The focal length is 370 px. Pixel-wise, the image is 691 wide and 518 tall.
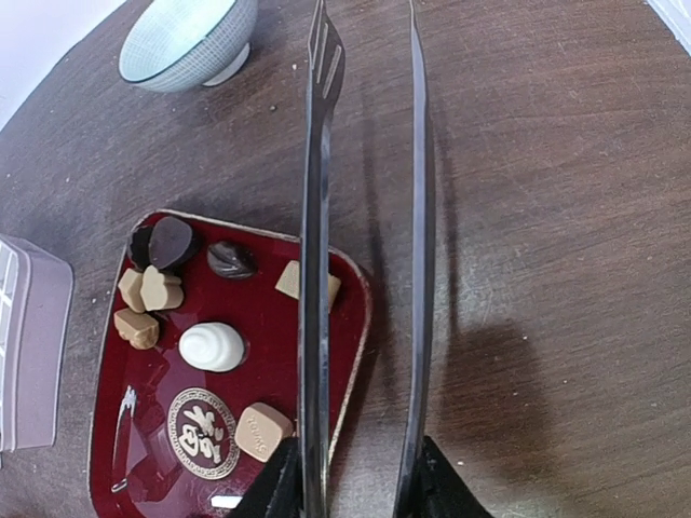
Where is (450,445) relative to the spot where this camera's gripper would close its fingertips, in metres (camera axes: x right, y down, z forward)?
(0.043, 0.029, 0.052)

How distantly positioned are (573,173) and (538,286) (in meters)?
0.059

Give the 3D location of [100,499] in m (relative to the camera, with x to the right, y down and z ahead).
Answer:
(-0.186, 0.180, 0.186)

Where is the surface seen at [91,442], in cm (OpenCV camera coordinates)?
(-18.1, 13.0, 18.8)

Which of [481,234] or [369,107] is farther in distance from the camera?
[369,107]

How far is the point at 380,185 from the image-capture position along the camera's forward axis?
0.180 m

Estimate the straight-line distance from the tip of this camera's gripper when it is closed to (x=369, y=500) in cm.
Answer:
8.5

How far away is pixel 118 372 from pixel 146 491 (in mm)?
86

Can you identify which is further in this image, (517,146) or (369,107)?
(369,107)

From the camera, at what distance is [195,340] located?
17.7cm

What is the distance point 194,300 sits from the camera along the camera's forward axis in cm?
19.9

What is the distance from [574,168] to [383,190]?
9.6 centimetres

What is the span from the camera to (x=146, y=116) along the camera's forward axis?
26.1cm

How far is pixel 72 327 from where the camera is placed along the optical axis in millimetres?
243

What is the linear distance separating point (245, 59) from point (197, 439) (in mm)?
254

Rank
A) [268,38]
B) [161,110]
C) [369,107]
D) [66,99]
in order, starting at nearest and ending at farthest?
[369,107] < [268,38] < [161,110] < [66,99]

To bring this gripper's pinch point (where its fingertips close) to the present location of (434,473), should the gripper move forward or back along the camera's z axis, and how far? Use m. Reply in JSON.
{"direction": "back", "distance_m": 0.022}

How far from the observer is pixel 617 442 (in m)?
0.120

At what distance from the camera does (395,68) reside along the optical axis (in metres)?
0.193

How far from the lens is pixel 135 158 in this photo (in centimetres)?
25.2

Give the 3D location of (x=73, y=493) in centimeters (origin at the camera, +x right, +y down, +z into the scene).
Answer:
(-25.0, 21.4, 21.5)

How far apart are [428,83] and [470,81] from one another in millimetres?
23

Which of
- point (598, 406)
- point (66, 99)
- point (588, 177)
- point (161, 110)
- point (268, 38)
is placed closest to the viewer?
point (598, 406)

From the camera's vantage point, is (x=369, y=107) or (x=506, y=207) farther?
(x=369, y=107)

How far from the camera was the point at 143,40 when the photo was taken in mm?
211

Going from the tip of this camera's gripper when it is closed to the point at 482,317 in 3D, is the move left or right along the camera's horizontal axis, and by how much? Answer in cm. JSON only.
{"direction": "right", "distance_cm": 5.6}

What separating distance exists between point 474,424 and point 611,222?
0.112 meters
